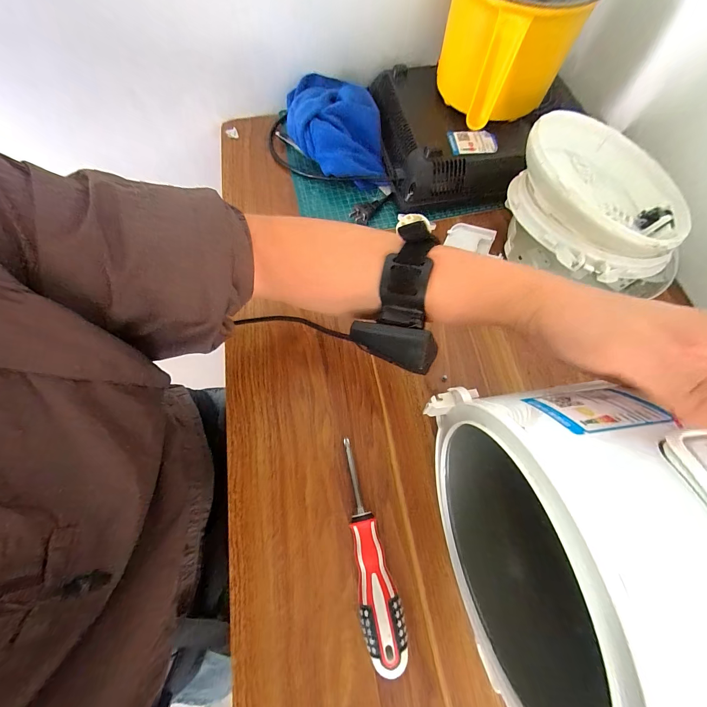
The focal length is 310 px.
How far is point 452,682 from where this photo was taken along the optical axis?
0.860 feet

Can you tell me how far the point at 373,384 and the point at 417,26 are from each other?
32.81 inches

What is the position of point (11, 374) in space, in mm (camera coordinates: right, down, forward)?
(-179, 11, 160)

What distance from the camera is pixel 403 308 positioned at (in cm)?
24.5

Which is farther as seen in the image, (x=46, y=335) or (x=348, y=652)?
(x=348, y=652)

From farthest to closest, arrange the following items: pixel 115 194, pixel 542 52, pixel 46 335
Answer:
pixel 542 52 → pixel 115 194 → pixel 46 335

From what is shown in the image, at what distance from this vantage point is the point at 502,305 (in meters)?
0.204

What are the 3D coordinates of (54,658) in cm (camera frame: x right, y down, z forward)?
(-16.7, 17.0, 17.1)

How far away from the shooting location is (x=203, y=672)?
1.203 ft

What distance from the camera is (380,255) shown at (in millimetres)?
236

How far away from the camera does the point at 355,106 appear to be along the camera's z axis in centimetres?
44.3

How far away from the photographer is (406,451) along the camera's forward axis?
1.079 ft

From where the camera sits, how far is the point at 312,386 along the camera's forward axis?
361 mm

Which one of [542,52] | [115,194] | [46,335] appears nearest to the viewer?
[46,335]

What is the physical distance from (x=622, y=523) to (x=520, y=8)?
18.50 inches

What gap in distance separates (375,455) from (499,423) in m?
0.177

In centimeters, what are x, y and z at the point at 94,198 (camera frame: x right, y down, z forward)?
(-15.8, -9.5, 18.7)

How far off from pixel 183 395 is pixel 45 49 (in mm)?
619

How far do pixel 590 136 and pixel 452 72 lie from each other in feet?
0.719

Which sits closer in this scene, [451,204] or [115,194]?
[115,194]

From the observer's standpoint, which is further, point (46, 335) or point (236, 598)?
point (236, 598)

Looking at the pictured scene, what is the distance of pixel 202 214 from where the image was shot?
23.0 cm

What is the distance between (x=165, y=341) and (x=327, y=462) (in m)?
0.191
